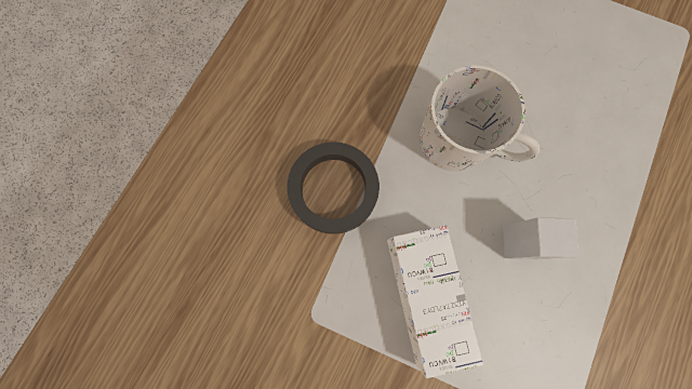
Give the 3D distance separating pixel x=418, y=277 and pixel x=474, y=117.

21.7 centimeters

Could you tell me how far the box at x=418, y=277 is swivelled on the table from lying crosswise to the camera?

78°

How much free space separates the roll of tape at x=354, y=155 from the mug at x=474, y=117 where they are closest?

6.5 centimeters

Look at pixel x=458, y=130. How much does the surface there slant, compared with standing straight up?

90°

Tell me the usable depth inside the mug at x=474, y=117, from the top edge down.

8.9 centimeters

